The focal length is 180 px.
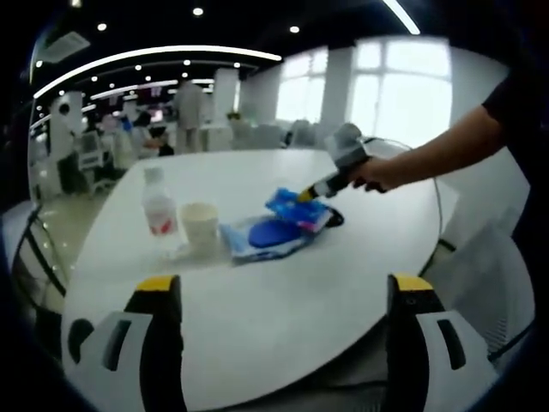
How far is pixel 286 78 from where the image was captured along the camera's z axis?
388.4cm

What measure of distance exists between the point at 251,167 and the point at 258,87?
529.9cm

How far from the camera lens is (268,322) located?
21.6cm

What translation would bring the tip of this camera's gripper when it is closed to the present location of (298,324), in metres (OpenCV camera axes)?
(0.028, 0.124, 0.092)

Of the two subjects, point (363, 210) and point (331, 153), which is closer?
point (331, 153)

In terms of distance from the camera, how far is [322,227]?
0.46 m

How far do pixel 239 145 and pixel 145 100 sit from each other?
1.99 metres

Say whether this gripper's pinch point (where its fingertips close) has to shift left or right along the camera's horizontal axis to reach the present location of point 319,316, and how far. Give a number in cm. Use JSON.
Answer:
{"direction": "right", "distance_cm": 6.0}

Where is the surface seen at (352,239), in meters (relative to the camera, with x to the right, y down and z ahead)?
(0.177, 0.091, 0.418)

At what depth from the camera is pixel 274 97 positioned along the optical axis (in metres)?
4.34

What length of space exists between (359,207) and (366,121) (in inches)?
100.72

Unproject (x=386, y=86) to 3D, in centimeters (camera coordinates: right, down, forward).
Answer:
(161.0, -176.8, 201.4)

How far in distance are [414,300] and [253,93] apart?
249.64 inches

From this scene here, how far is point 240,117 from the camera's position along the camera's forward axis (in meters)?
3.35

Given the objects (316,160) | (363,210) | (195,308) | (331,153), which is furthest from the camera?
(316,160)

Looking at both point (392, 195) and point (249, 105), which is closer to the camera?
point (392, 195)

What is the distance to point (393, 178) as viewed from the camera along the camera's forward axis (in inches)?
11.04

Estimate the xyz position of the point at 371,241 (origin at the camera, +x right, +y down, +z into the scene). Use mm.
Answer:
(231, 100, 414)

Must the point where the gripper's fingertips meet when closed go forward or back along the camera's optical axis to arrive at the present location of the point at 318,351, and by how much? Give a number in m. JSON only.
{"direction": "forward", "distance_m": 0.053}

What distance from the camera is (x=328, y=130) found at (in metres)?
1.72

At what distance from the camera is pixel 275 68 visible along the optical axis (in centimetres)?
411.6

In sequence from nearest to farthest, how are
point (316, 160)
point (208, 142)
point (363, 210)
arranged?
point (363, 210) → point (316, 160) → point (208, 142)

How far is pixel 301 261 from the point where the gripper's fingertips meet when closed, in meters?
0.23

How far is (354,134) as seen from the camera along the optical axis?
0.948 ft

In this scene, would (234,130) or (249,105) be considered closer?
(234,130)

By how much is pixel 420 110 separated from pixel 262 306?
279.9 centimetres

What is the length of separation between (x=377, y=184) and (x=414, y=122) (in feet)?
8.07
